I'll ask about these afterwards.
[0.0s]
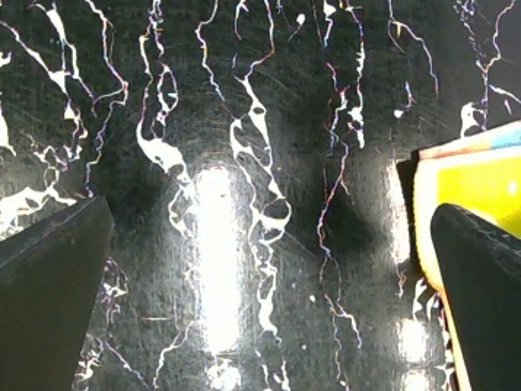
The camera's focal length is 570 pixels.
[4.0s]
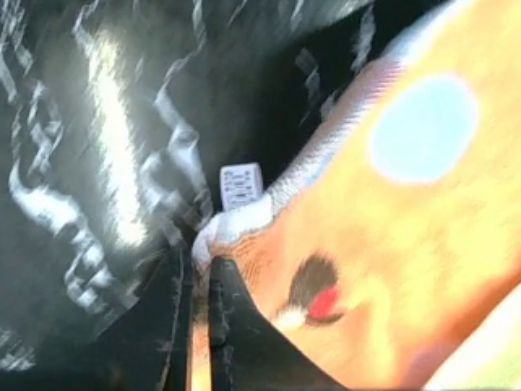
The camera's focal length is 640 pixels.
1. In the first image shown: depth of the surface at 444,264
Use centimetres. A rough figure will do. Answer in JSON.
{"estimate_cm": 14}
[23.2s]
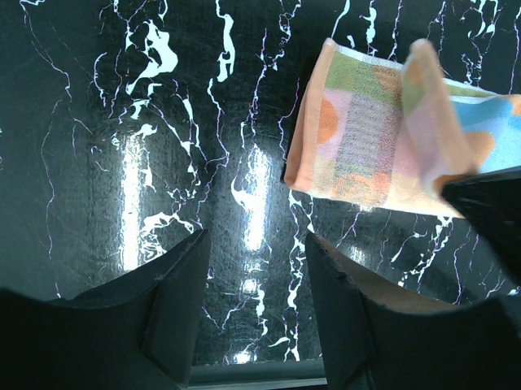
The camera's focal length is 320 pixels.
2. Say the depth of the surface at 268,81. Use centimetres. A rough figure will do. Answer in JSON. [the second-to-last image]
{"estimate_cm": 24}
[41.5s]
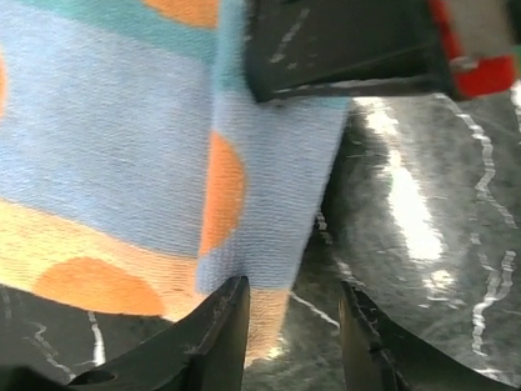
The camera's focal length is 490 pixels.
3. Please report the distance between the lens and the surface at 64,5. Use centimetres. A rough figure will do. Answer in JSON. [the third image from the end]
{"estimate_cm": 23}
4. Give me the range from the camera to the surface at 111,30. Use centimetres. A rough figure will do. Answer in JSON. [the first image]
{"estimate_cm": 32}
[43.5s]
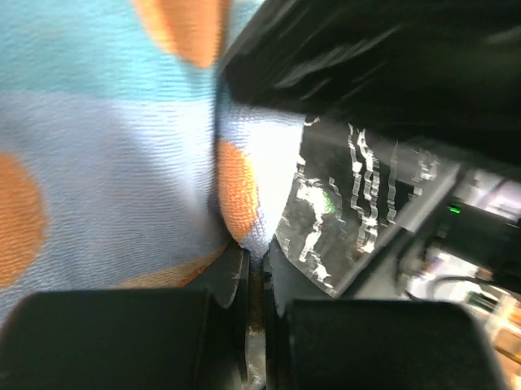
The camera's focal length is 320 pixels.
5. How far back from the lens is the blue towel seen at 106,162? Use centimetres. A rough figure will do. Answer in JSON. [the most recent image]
{"estimate_cm": 8}
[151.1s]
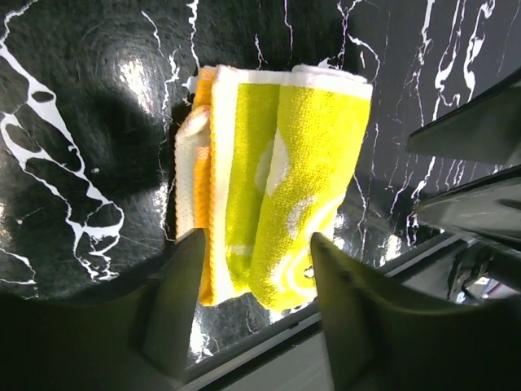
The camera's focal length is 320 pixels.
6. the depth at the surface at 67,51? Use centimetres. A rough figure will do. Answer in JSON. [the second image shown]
{"estimate_cm": 24}
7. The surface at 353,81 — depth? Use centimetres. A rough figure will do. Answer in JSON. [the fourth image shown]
{"estimate_cm": 10}
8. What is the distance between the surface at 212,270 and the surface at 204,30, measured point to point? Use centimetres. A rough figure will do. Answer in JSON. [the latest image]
{"estimate_cm": 12}
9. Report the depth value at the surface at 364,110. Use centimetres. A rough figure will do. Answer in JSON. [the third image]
{"estimate_cm": 28}
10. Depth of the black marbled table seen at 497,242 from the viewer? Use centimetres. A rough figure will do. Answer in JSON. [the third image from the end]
{"estimate_cm": 17}
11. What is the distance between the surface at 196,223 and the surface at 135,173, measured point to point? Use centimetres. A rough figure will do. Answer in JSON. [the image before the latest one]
{"estimate_cm": 3}
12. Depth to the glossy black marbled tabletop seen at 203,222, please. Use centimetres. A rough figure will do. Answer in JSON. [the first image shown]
{"estimate_cm": 34}
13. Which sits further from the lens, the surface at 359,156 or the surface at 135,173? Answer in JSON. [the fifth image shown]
{"estimate": "surface at 359,156"}
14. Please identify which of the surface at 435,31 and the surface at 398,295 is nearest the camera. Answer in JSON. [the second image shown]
{"estimate": "surface at 435,31"}
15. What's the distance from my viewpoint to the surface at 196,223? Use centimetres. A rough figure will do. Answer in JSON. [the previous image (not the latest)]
{"estimate_cm": 11}
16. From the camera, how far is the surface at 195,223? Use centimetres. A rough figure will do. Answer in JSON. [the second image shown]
{"estimate_cm": 26}
